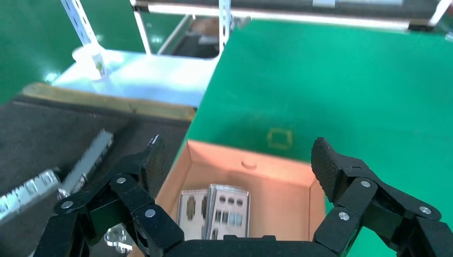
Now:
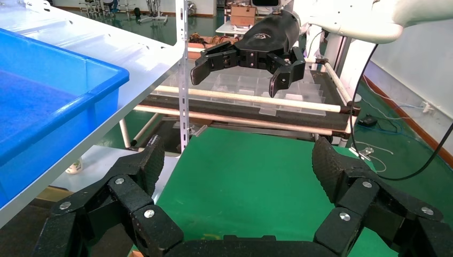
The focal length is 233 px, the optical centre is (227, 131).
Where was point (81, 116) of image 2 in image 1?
out of view
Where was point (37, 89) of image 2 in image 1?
out of view
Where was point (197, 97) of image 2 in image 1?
out of view
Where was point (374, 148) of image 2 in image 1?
hidden
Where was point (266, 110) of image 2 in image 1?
[321, 1]
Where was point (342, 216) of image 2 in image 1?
on the gripper
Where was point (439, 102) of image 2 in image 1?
out of view
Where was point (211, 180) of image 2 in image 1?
[268, 72]
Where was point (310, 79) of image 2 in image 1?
out of view
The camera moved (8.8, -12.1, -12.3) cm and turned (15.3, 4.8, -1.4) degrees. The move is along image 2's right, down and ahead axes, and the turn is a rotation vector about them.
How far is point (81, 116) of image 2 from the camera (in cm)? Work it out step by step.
Same point in image 1: out of view, so can't triangulate
Depth: about 28.9 cm
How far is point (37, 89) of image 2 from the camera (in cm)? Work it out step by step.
Same point in image 1: out of view, so can't triangulate
Depth: about 36.5 cm
